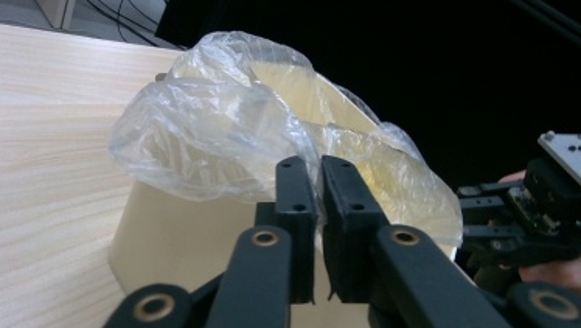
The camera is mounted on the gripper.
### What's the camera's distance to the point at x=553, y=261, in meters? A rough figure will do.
Approximately 0.25 meters.

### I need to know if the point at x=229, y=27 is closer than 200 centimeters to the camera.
yes

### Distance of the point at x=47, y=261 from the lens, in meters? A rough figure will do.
Maybe 0.20 meters.

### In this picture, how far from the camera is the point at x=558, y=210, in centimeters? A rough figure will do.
About 24 centimeters.

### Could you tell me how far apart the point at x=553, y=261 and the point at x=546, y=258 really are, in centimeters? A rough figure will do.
It comes to 1 centimeter.

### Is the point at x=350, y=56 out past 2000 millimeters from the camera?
no

